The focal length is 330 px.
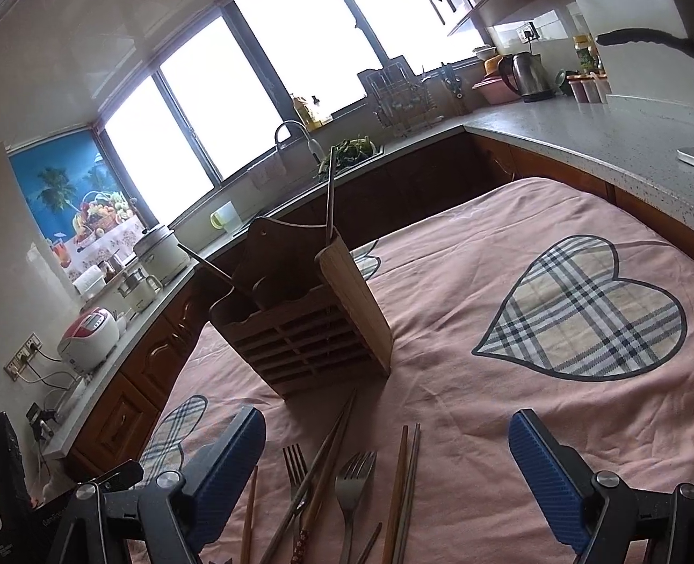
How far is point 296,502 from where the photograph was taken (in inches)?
9.05

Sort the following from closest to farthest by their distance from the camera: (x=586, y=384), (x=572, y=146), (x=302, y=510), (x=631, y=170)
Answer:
1. (x=586, y=384)
2. (x=302, y=510)
3. (x=631, y=170)
4. (x=572, y=146)

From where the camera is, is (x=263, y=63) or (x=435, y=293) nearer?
(x=435, y=293)

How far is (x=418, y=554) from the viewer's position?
0.496 ft

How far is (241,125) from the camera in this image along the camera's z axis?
6.348ft

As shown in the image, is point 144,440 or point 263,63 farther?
point 263,63

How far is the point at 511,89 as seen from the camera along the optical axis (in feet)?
3.67

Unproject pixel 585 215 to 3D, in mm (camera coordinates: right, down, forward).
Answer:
(300, -95, 339)

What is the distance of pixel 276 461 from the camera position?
287 millimetres

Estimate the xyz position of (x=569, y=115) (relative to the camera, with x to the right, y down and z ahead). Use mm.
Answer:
(554, -458, 641)

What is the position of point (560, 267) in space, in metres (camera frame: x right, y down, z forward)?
(0.221, -0.021, 0.294)

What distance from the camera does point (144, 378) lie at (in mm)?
1068

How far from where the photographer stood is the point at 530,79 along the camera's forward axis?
3.302 ft

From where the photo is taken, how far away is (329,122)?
170.0 centimetres

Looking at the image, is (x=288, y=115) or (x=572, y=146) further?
(x=288, y=115)

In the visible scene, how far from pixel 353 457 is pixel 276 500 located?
0.09 metres

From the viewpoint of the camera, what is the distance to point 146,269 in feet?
5.21

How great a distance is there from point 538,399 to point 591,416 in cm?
4.5

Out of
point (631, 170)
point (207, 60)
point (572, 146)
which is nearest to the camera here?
point (631, 170)

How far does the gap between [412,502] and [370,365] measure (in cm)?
14.5

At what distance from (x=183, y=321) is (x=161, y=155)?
143.0 cm

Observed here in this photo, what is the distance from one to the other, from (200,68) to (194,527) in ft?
8.10

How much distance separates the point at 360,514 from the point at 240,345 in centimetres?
20.8
